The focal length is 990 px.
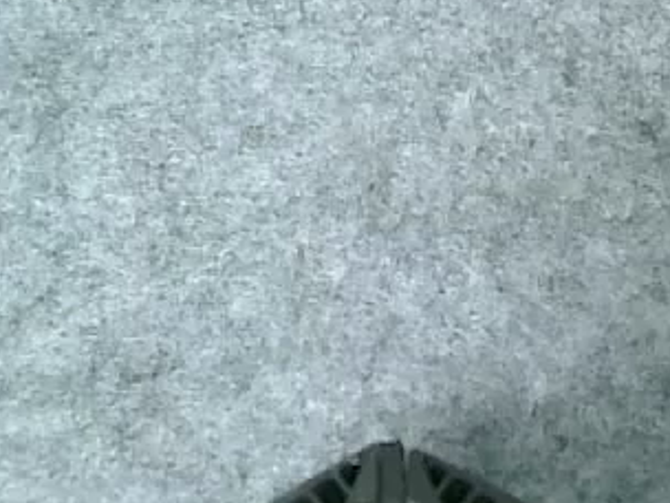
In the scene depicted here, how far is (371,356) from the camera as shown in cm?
17.3

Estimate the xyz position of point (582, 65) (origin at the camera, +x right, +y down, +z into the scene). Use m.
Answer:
(0.049, -0.037, 0.195)

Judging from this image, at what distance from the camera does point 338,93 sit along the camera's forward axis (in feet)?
0.641

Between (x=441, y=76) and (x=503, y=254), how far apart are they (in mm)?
40

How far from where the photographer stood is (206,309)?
0.179 metres

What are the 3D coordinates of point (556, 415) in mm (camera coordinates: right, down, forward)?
(38, 28, 167)

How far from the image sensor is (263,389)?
17.2cm

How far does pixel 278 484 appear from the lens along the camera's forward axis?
0.165 meters

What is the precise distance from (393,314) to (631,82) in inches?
2.67

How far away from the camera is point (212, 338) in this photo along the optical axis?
0.579 ft

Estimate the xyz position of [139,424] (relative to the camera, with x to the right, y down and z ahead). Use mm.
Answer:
(-32, 29, 171)

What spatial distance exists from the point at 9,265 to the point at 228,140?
0.146 feet

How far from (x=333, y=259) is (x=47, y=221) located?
0.052m

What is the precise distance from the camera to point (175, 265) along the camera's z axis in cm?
18.3

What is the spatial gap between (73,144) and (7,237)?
21 mm

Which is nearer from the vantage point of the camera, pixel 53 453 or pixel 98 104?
pixel 53 453

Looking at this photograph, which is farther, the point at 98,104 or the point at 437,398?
the point at 98,104

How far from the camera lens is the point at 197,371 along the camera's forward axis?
17.4cm

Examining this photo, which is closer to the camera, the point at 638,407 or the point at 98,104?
the point at 638,407

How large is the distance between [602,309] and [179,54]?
0.095 meters

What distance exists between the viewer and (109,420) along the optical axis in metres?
0.172
